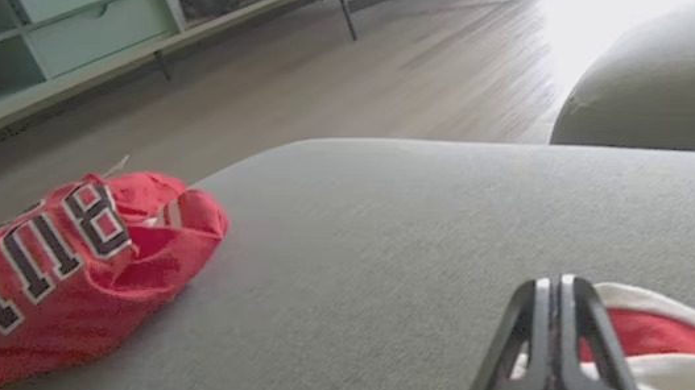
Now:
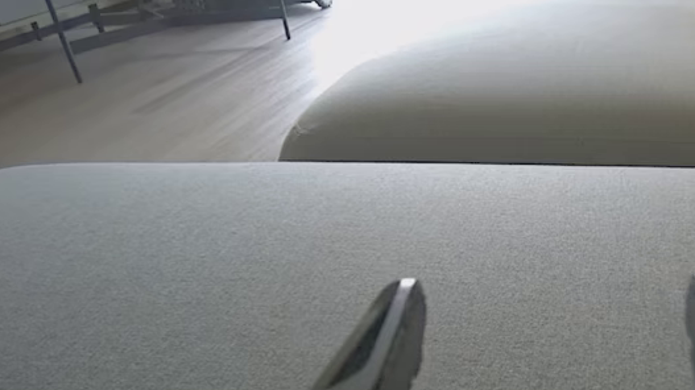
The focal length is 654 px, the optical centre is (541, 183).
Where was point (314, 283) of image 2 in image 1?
hidden
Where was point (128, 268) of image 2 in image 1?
[428, 289]
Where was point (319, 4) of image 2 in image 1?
out of view
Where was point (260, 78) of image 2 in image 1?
[511, 32]
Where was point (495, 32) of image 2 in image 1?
out of view
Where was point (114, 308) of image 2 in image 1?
[417, 348]
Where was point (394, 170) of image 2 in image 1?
out of view
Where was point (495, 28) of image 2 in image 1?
out of view
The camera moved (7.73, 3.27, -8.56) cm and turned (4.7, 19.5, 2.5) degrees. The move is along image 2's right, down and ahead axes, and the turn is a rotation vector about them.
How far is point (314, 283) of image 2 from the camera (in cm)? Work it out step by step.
Match in image 1: hidden, so can't triangulate
Estimated depth ≈ 32.8 cm
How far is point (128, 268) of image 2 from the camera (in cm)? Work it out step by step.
Match in image 1: (428, 289)
Lens distortion: small
With the camera's turn undone = (428, 289) rotated by (-4.7, -19.5, -2.5) degrees = (176, 374)
Disparity in y = 374 - 268 = 106 px
Pixels from centre = 374 - 183 = 191 px
Depth = (focal length · move down - pixels from centre · move ahead) / disparity = (654 · 3.27 - 191 · (-8.56)) / 106 = (2138.58 - (-1634.96)) / 106 = 3773.54 / 106 = 35.6 cm
